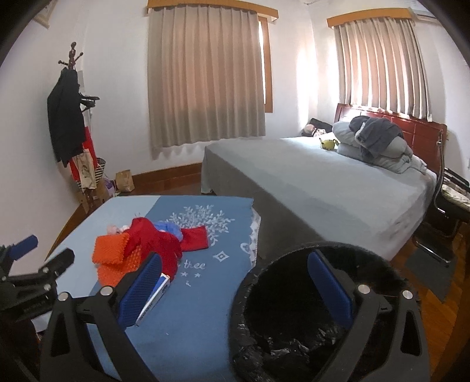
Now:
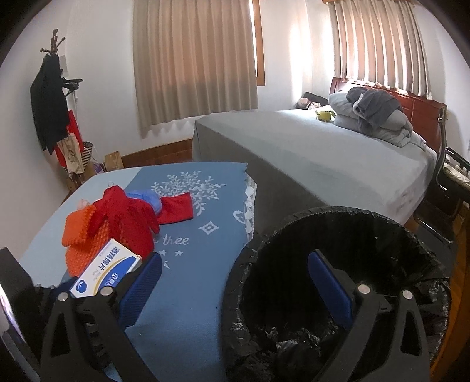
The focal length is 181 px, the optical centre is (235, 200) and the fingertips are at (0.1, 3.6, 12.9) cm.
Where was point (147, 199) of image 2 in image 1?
[170, 230]
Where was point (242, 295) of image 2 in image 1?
[245, 306]
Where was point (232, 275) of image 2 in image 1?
[238, 293]
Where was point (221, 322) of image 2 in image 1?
[230, 323]
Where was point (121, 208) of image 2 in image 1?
[151, 238]
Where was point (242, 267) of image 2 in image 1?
[245, 287]
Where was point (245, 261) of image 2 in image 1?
[248, 283]
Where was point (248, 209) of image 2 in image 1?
[252, 241]
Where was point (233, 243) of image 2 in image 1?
[239, 269]
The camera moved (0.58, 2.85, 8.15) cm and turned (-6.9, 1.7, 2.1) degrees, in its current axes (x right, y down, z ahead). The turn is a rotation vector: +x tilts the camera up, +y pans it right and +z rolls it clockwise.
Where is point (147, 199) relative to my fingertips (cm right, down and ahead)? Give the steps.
In image 1: (170, 230)
Lens distortion: too large to triangulate
Depth ≈ 30.1 cm
Right of the camera ≈ -16.2 cm
Down from the camera ≈ -0.2 cm
Offset = (right, down, depth) − fingertips = (-16.2, -0.2, 30.1) − (0.1, 3.6, 12.9) = (-16.3, -3.8, 17.2) cm
Between the fingers? no
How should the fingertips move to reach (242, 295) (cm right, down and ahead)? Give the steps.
In image 1: (245, 306)
Lens distortion: too large to triangulate
Depth ≈ 17.0 cm
Right of the camera ≈ 0.7 cm
Down from the camera ≈ 9.9 cm
Offset = (right, down, depth) − fingertips = (0.7, 9.9, 17.0) − (0.1, 3.6, 12.9) = (0.6, 6.3, 4.1) cm
Between the fingers? no
